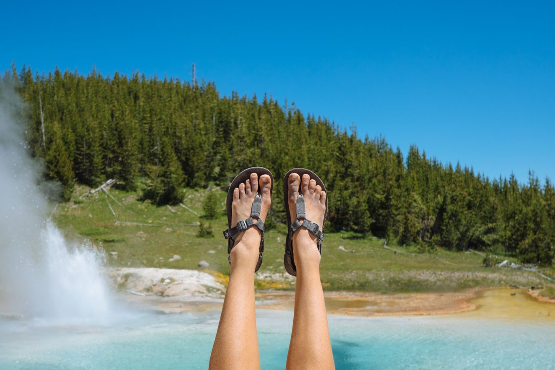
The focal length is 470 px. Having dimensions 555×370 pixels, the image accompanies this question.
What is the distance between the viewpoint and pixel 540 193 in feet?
147

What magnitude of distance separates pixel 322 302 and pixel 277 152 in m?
46.9

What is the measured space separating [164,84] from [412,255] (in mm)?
55555

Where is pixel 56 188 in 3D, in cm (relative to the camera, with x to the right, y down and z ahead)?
(-1769, 26, 3704)

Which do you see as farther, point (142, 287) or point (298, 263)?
point (142, 287)

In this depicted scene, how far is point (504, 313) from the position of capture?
13.1 meters

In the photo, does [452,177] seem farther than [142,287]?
Yes

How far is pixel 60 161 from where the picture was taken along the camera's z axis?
3777cm

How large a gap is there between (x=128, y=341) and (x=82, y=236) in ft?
60.4

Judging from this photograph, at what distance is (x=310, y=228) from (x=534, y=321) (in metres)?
10.5

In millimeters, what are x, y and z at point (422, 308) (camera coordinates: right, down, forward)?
(4191, 3591, 13768)

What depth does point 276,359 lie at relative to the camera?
8408 mm

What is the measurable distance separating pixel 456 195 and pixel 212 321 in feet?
107

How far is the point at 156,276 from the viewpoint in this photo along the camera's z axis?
16115 millimetres

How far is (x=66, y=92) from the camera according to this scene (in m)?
62.8

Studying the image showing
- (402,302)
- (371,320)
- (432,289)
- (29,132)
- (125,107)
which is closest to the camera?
(371,320)

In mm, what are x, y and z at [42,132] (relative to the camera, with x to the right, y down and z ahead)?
(-22768, -5091, 44918)

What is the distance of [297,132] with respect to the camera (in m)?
60.0

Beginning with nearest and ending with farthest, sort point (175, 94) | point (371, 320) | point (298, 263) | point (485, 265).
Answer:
point (298, 263) < point (371, 320) < point (485, 265) < point (175, 94)

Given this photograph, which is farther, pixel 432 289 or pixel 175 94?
pixel 175 94

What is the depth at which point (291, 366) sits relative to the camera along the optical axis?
2.66 m

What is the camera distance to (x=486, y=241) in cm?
3624

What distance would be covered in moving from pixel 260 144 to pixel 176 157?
454 inches
